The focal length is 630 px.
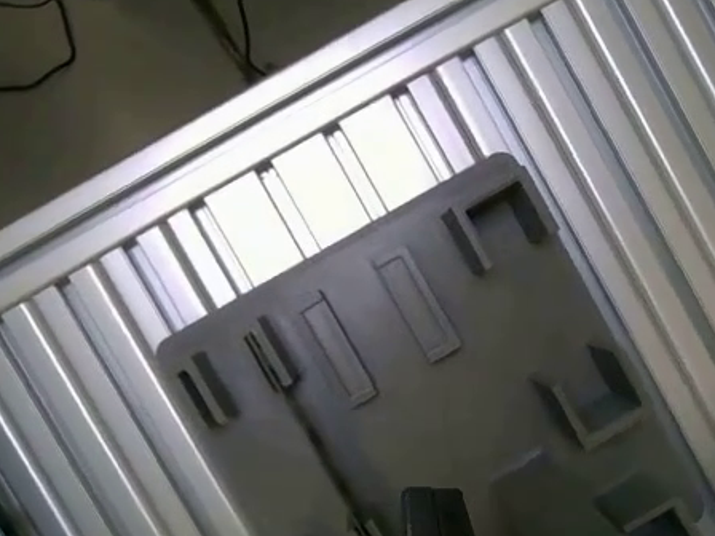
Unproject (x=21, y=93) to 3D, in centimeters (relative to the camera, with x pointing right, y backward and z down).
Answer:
(-63.3, -123.2, -32.8)

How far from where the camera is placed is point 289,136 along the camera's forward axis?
32.9cm

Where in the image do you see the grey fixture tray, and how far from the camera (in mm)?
[498, 404], 310 mm

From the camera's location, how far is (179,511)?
32.2 centimetres

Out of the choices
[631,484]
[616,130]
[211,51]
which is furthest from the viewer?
[211,51]

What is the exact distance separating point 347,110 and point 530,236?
0.372ft

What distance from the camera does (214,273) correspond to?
1.075 ft

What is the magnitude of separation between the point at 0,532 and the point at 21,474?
37 mm

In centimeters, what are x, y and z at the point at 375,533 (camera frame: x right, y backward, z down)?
(0.9, -28.6, 12.5)

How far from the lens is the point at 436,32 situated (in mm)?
335

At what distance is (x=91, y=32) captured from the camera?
4.041ft

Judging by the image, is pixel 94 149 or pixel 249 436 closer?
pixel 249 436

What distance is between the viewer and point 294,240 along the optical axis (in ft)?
1.078

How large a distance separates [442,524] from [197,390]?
200 mm

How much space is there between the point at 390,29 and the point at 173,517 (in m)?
0.276

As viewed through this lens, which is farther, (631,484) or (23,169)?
(23,169)

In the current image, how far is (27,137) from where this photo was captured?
1.224 meters

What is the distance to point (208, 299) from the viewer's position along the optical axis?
328 mm
